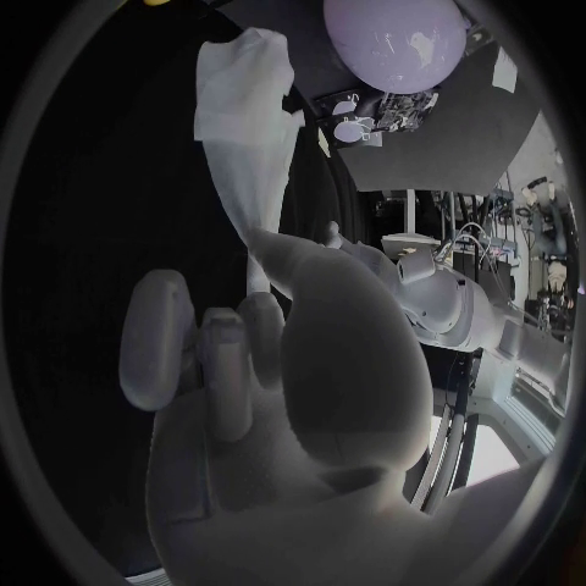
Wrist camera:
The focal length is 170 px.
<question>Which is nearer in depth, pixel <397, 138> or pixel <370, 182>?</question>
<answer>pixel <397, 138></answer>
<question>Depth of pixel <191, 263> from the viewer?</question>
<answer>43.1cm</answer>
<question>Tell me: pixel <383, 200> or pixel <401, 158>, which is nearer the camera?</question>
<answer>pixel <401, 158></answer>
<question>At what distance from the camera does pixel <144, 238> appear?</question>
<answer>32.1cm</answer>
